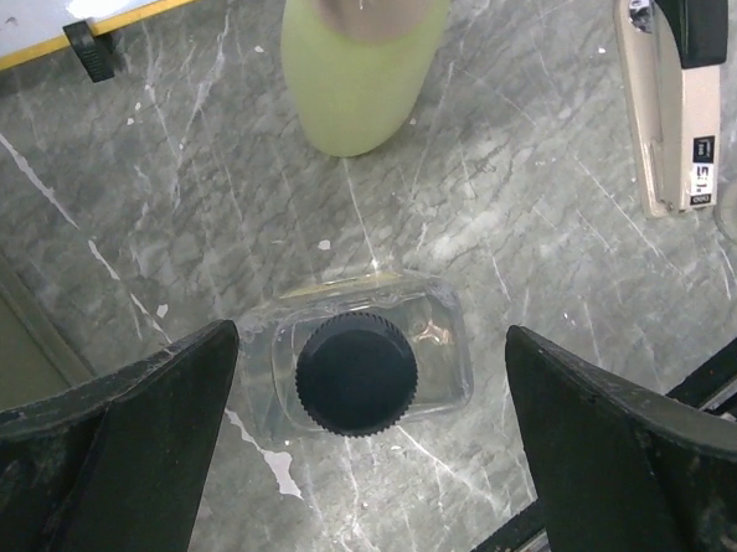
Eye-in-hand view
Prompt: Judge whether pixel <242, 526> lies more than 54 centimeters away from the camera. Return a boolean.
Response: False

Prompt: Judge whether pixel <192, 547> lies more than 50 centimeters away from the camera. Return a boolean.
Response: False

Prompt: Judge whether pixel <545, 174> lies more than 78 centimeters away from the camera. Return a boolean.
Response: False

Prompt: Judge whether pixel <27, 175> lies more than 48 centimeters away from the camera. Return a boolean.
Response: False

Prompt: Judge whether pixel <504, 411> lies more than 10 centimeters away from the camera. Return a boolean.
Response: True

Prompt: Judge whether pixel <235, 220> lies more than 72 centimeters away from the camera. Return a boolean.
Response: False

